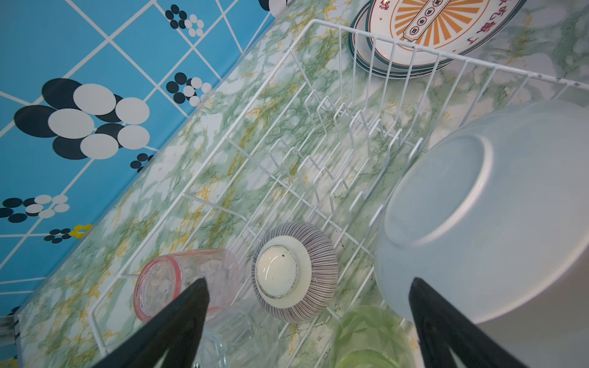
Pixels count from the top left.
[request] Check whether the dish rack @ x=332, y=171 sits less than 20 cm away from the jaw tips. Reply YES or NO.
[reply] NO.
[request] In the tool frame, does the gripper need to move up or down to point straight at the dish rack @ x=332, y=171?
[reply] Down.
